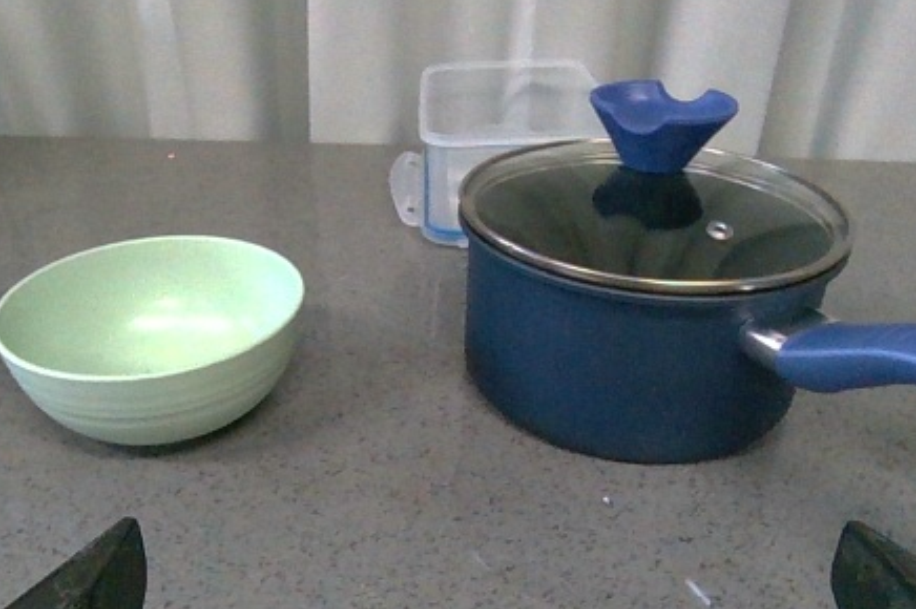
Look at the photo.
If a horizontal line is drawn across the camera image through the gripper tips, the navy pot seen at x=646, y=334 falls above it.
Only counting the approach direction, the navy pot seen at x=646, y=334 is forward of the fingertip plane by 20.0 cm.
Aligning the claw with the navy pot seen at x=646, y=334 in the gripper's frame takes 8.2 cm right and 8.1 cm down.
